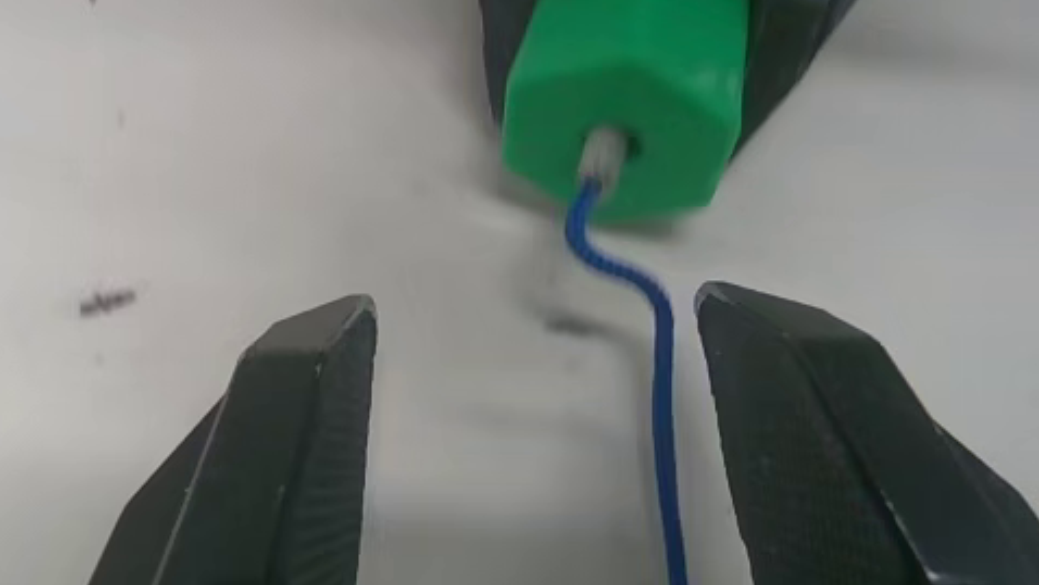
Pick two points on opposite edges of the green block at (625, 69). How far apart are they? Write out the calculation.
Actual size ≈ 2.9 cm
Edge pixels: (527, 31), (740, 113)
Size in the image = √((740 - 527)² + (113 - 31)²) = 228 px
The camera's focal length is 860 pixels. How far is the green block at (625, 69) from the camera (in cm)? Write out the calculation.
Distance = focal length × actual size / size in the image = 860 × 2.9 / 228 = 10.9 cm
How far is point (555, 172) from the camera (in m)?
0.115
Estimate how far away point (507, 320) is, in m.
0.116
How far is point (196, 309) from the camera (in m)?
0.115
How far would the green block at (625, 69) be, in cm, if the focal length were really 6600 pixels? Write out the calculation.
Distance = focal length × actual size / size in the image = 6600 × 2.9 / 228 = 83.9 cm
